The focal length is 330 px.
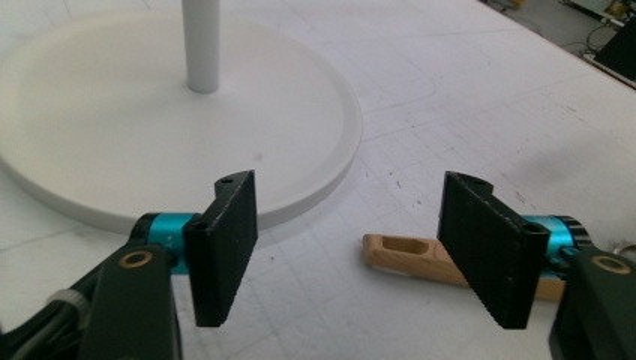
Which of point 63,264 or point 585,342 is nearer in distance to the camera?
point 585,342

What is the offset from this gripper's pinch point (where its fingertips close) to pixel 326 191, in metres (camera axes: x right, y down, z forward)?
(-0.005, -0.001, 0.066)

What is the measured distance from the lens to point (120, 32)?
8.89 inches

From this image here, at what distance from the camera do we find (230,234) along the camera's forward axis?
0.081m

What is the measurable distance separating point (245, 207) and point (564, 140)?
328 mm

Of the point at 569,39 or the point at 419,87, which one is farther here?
the point at 569,39

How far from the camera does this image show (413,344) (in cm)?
14.1

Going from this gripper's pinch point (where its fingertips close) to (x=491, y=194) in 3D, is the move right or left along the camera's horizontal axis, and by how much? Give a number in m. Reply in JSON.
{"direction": "right", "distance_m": 0.037}

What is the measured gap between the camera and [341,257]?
161 mm

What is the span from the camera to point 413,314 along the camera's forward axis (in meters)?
0.150

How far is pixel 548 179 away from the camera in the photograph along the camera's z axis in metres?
0.251

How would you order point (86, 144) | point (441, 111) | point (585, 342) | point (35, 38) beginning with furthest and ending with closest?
point (441, 111), point (35, 38), point (86, 144), point (585, 342)

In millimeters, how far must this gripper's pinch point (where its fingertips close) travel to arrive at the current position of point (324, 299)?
56

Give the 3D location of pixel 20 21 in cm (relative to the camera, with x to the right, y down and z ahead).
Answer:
(-20.7, -11.0, 22.5)

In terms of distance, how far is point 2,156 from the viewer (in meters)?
0.142

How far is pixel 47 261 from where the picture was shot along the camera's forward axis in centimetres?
12.7

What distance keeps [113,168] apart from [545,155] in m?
0.315

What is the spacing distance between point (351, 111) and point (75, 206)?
0.166 meters

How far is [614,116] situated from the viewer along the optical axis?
14.60 inches

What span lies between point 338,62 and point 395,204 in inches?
6.35

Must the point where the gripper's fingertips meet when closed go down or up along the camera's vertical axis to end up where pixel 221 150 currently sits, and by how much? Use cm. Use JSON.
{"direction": "up", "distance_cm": 2.3}

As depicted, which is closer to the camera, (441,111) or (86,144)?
(86,144)

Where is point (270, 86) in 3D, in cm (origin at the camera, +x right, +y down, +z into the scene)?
(-3.3, -6.5, 22.6)

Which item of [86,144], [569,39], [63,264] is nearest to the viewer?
[63,264]

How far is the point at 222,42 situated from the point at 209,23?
0.257 feet

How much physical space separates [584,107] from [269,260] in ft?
1.341

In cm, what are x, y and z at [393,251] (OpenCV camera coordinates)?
(3.6, 3.4, 15.4)
